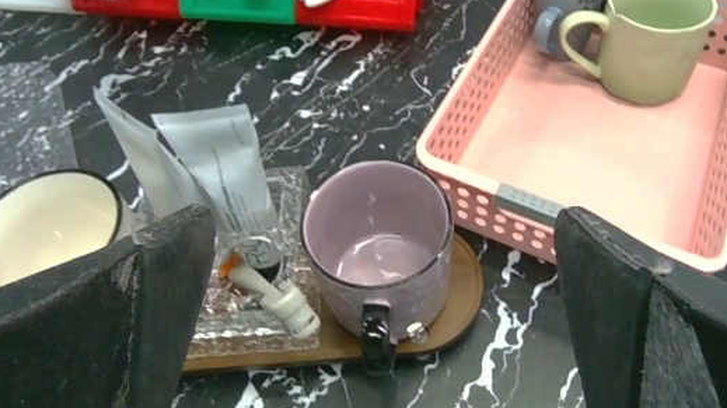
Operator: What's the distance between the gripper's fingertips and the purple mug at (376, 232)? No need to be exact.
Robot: About 0.27 meters
